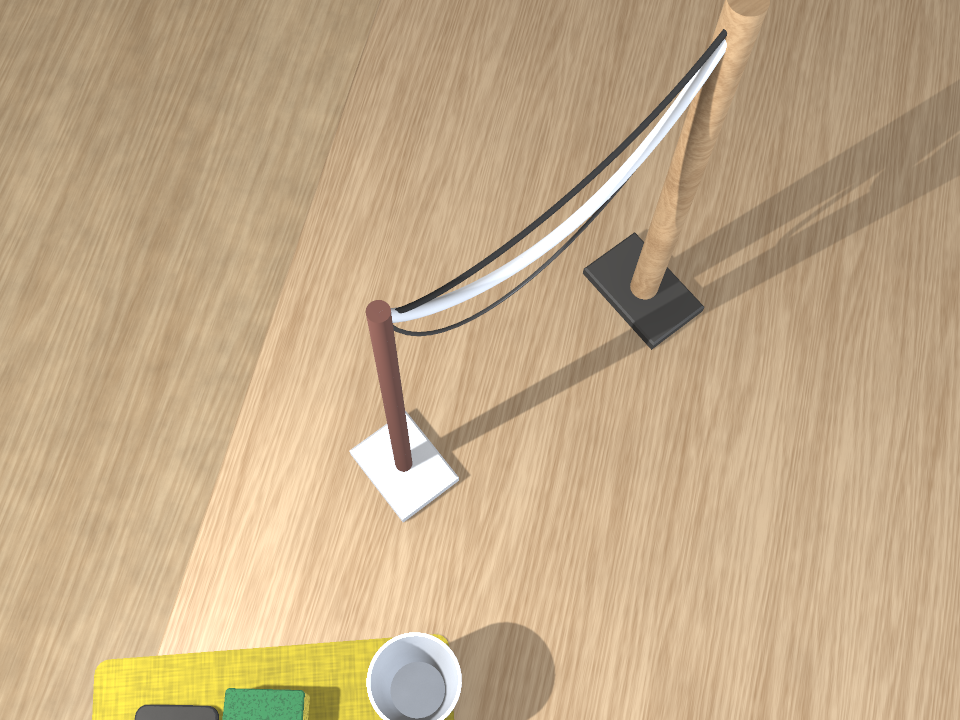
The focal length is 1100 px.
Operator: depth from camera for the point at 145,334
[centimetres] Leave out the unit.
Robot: 193.1
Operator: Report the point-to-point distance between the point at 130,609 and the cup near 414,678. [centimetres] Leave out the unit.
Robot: 95.5
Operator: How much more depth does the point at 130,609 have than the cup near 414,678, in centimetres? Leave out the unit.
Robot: 80.4
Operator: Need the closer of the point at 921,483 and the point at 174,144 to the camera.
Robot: point at 921,483
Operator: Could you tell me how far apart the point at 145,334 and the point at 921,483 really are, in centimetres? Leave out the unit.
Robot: 135.4
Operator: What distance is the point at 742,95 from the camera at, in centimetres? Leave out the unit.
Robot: 118.6
